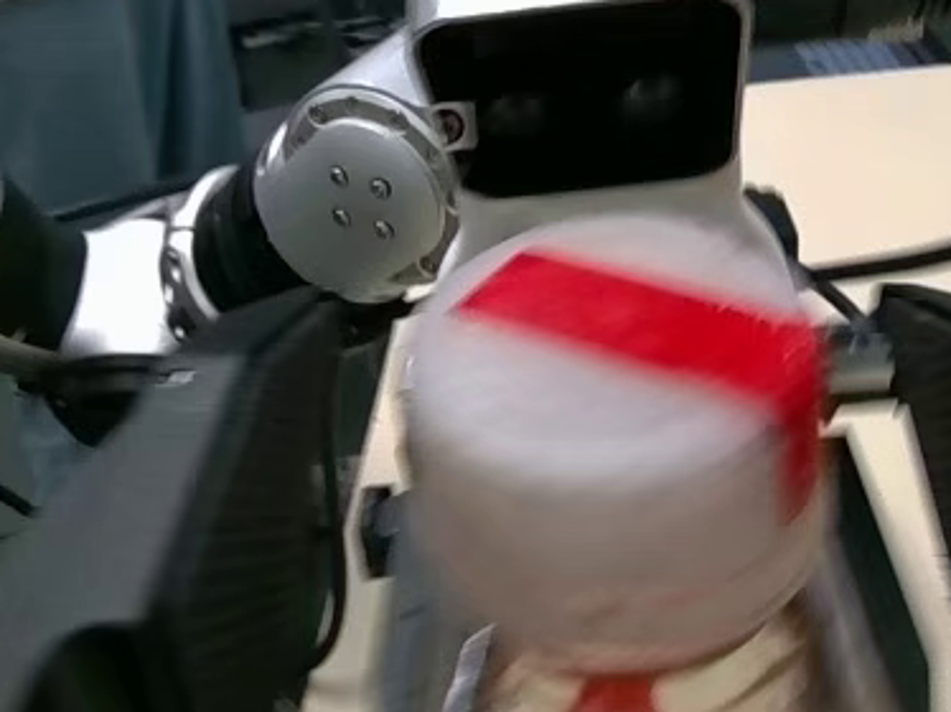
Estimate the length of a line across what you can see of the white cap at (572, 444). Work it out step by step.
Actual size ≈ 3.6 cm
Endpoints: (407, 453), (816, 432)
Size in pixels = √((816 - 407)² + (453 - 432)²) = 410 px
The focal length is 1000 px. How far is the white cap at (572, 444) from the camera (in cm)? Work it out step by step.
Depth = focal length × actual size / size in pixels = 1000 × 3.6 / 410 = 8.8 cm
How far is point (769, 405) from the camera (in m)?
0.083
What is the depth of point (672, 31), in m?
0.115
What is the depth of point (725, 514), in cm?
8.1
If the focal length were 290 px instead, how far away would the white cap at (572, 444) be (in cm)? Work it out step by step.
Depth = focal length × actual size / size in pixels = 290 × 3.6 / 410 = 2.5 cm
